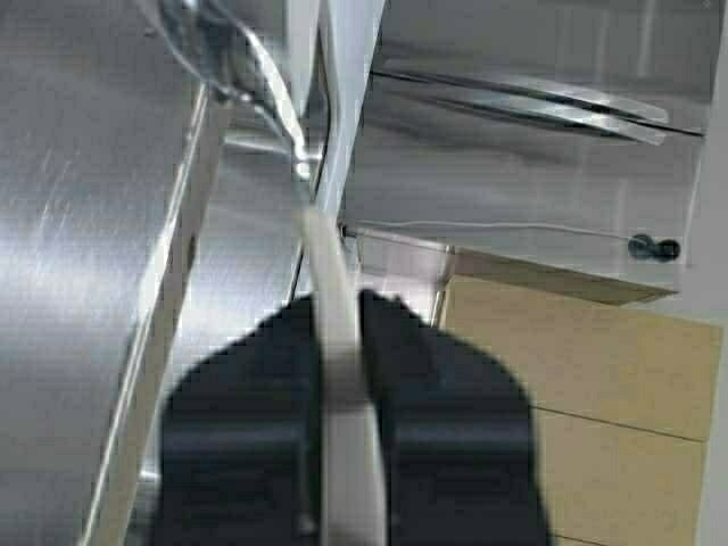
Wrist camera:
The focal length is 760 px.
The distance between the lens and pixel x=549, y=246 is 1.9 m.
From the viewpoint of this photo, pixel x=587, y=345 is 2.1 m away.
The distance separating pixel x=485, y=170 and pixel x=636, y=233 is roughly 0.4 m.
